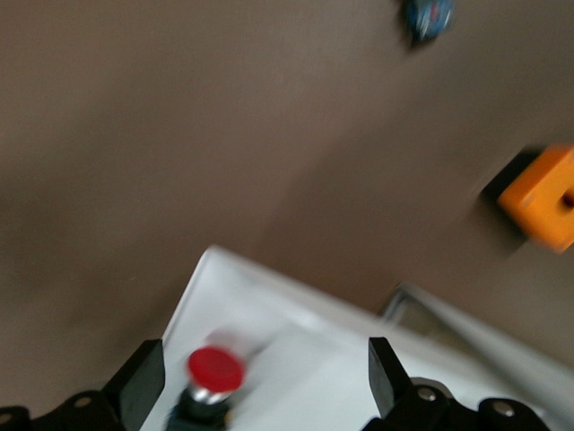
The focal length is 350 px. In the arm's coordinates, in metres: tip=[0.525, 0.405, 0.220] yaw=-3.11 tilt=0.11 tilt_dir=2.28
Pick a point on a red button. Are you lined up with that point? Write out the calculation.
Red button: at (216, 370)
Spot straight below the gripper: (264, 285)
Error right in the image ≈ -0.033 m
Error up in the image ≈ -0.052 m
Image right, in the arm's axes = (cos(yaw), sin(yaw)) = (cos(-3.11), sin(-3.11)) = (-1.000, -0.032)
Image up, in the arm's axes = (-sin(yaw), cos(yaw)) = (0.032, -1.000)
Move = error right * image right + error up * image up = -0.033 * (-1.000, -0.032) + (-0.052) * (0.032, -1.000) = (0.031, 0.053) m
New position = tip + move = (0.525, 0.405) + (0.031, 0.053) = (0.556, 0.458) m
Distance to move = sqrt(0.031^2 + 0.053^2) = 0.061 m
Lined up (within 0.02 m)? 0.061 >= 0.02, so no
